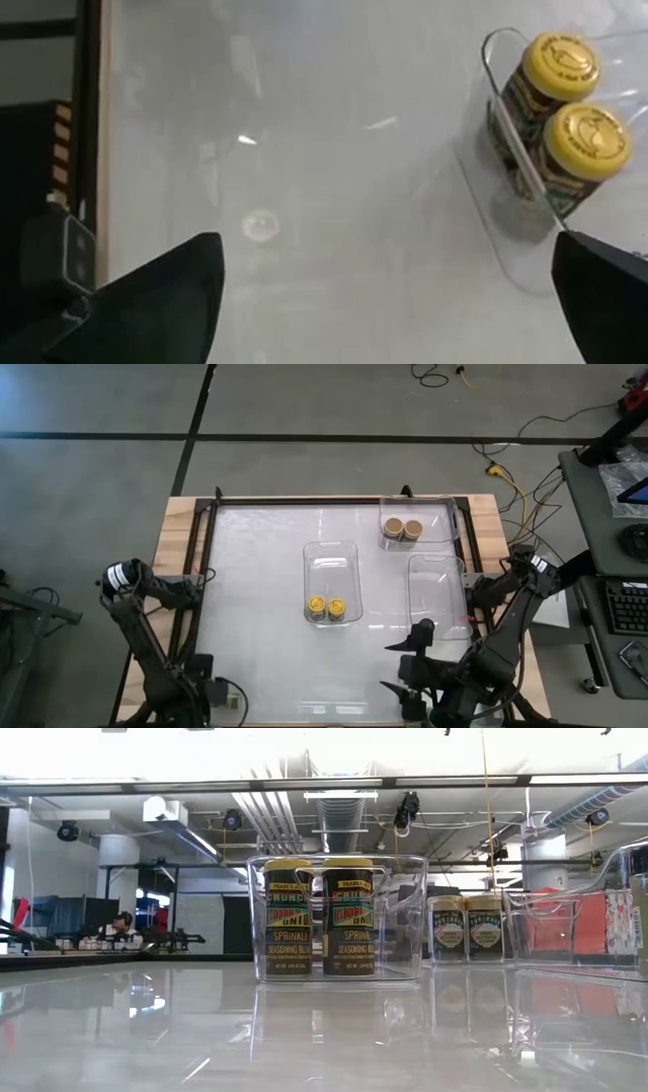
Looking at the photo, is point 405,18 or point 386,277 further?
point 405,18

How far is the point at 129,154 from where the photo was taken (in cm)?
41.0

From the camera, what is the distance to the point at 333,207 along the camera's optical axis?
1.303 ft

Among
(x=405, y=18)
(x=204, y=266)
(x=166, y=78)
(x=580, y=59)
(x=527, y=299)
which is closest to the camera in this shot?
(x=204, y=266)

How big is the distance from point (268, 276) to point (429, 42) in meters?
0.264

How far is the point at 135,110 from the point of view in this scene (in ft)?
1.408

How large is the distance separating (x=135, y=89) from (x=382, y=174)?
0.703 ft

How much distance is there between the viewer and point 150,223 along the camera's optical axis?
383 mm

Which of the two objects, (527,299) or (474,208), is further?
(474,208)

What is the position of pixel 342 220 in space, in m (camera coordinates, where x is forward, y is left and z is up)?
(0.393, -0.014, -0.029)

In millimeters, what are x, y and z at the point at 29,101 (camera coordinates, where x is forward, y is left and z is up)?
(1437, 782, 217)

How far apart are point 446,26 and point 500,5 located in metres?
0.069

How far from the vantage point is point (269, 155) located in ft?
1.366

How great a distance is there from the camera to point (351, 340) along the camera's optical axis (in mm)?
351

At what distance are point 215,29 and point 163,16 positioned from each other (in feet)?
0.159

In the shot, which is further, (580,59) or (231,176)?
(231,176)

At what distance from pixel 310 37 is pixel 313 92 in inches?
2.45

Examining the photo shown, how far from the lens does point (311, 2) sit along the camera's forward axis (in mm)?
500

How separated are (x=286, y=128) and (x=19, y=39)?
144.0 cm

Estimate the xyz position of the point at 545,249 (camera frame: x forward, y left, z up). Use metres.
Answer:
(0.389, -0.167, -0.050)

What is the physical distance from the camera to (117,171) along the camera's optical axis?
401mm

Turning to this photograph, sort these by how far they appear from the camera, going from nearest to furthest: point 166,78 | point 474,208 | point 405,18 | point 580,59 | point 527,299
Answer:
point 580,59 < point 527,299 < point 474,208 < point 166,78 < point 405,18

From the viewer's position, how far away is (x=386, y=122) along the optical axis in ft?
1.435
